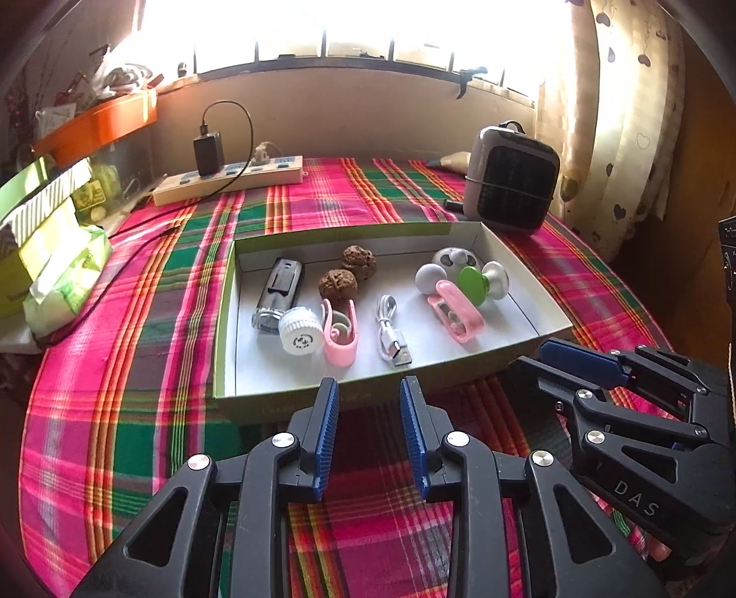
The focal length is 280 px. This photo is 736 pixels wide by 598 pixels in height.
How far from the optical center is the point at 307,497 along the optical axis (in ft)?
0.212

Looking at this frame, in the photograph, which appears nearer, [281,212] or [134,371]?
[134,371]

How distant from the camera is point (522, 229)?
317mm

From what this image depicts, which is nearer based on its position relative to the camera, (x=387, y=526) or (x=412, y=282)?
(x=387, y=526)

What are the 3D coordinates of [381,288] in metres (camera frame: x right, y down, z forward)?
(0.011, -0.020, 0.233)

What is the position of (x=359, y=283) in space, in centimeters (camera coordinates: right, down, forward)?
(-0.6, -2.5, 23.4)

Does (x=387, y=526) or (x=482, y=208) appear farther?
(x=482, y=208)

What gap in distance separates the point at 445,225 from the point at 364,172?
25.7 centimetres

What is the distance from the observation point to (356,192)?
376mm

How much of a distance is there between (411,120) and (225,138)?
1.307 feet

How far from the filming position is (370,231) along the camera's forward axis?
0.795 ft

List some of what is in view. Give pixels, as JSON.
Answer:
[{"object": "window", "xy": [322, 27]}]

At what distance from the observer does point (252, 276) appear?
231mm

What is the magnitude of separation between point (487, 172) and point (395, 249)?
15.3cm

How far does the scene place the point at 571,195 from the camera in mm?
408

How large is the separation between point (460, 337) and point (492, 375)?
0.036m

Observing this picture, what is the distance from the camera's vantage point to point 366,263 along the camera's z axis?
21.8cm

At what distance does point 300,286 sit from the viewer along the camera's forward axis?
0.721 feet
